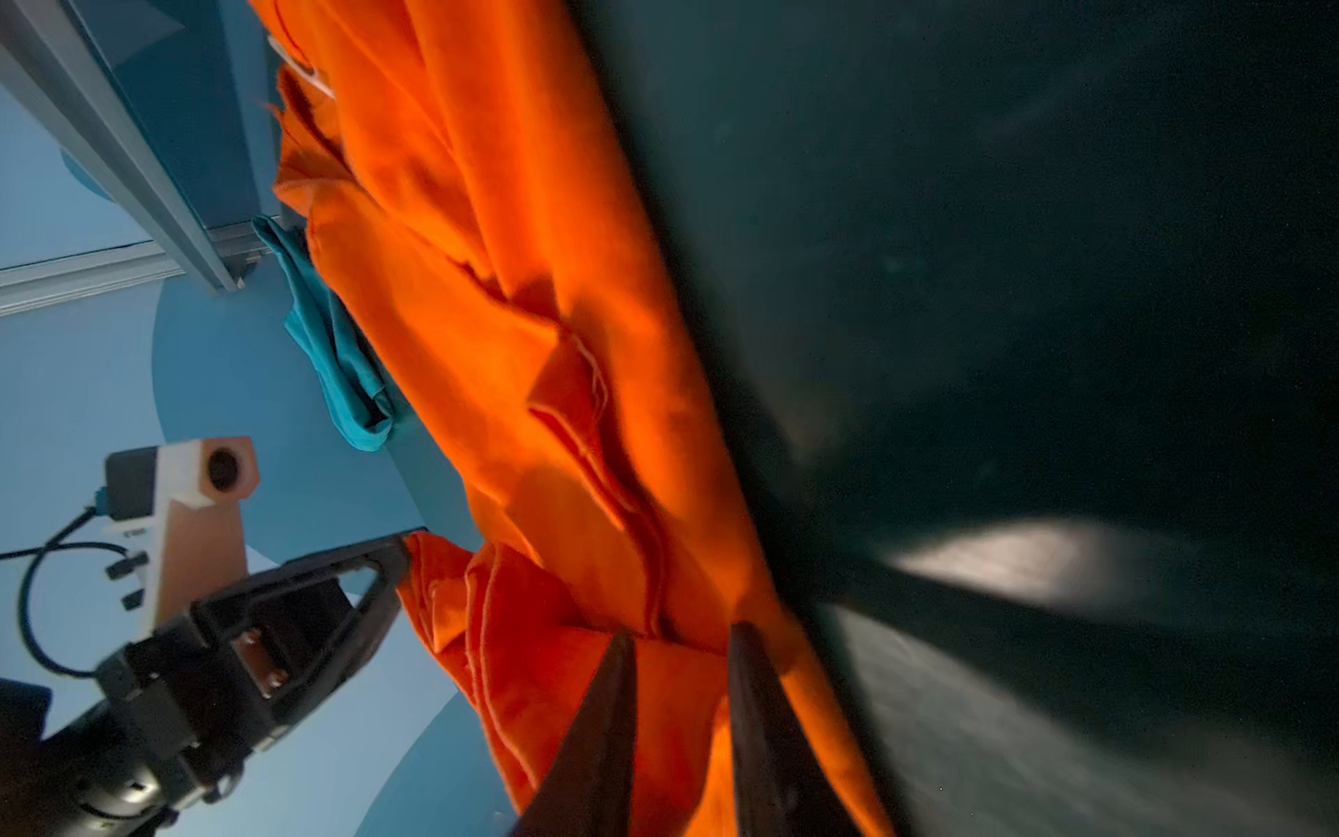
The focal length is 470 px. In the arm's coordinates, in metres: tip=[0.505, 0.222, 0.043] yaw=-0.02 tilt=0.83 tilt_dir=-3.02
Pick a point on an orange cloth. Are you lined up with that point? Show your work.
Orange cloth: at (453, 77)
Where the gripper would land if lowered straight down: (711, 616)
Offset right in the picture ≈ -0.064 m
Offset up in the picture ≈ 0.093 m
Picture right, in the arm's axes = (cos(yaw), sin(yaw)) = (cos(-0.02), sin(-0.02)) = (1.000, -0.020)
Picture up, in the arm's axes = (-sin(yaw), cos(yaw)) = (0.020, 1.000)
Move = offset right * picture right + offset up * picture up = -0.064 * (1.000, -0.020) + 0.093 * (0.020, 1.000) = (-0.062, 0.094) m
Goal = tip + move = (0.505, 0.222) + (-0.062, 0.094) = (0.443, 0.316) m
Length of the move = sqrt((-0.062)^2 + 0.094^2) = 0.113 m
Lined up (within 0.02 m)? 0.113 >= 0.02, so no
